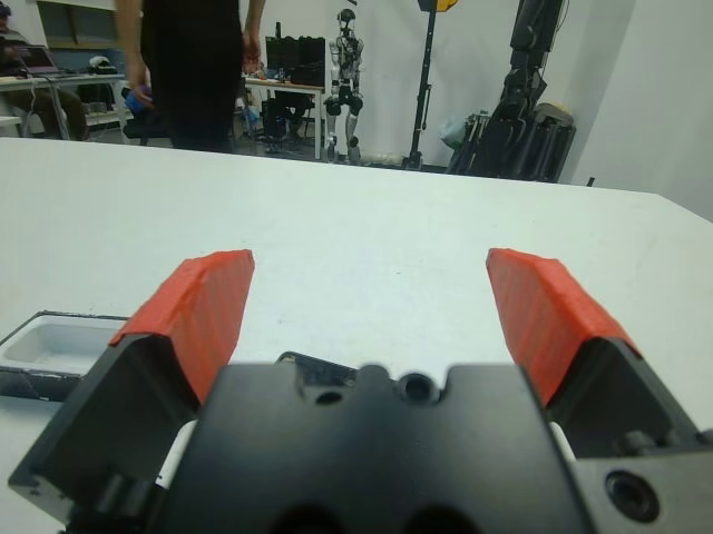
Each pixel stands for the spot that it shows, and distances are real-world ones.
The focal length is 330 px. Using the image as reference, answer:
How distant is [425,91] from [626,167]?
148.1 cm

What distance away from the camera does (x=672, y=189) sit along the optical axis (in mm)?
2065

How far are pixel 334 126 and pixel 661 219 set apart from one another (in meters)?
2.577

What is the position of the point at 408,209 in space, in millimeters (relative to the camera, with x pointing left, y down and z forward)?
(-55, -106, 448)

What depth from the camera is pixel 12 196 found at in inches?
14.96

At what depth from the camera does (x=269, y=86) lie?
2.837 metres

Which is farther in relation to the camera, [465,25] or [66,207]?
[465,25]

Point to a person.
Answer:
(195, 67)

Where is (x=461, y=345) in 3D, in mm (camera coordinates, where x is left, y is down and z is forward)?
(-66, 40, 231)

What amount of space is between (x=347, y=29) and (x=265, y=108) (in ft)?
4.054

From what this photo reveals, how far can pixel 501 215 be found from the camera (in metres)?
0.457

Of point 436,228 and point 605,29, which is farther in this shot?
point 605,29

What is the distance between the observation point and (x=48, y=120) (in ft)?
7.792

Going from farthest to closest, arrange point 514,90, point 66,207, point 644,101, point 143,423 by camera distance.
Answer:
point 644,101, point 514,90, point 66,207, point 143,423

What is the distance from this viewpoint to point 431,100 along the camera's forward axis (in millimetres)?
2814

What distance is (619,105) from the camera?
202.2 centimetres

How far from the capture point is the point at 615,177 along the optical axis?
2176mm

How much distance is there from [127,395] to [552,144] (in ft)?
9.266
